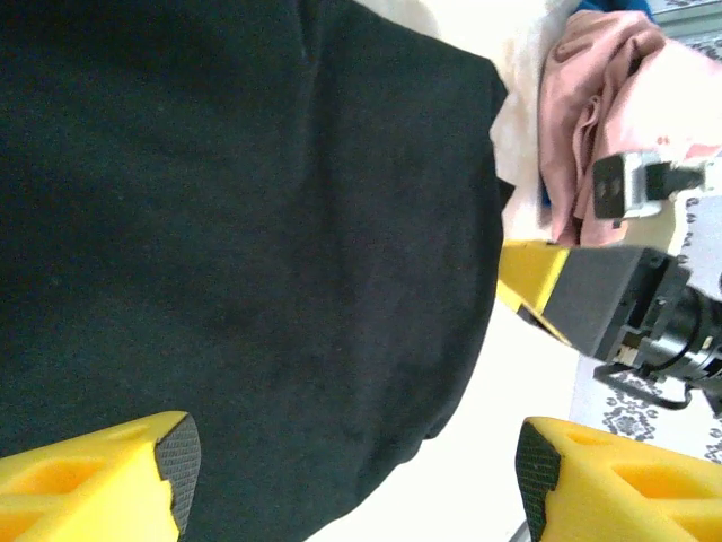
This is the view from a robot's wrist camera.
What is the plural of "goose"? Geese
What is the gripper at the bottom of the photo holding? It doesn't appear to be holding anything, as its jaws are wide apart.
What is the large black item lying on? It is lying on a white surface.
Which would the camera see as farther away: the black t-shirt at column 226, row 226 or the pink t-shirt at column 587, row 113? The pink t-shirt.
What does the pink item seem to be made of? It seems to be made of soft fabric.
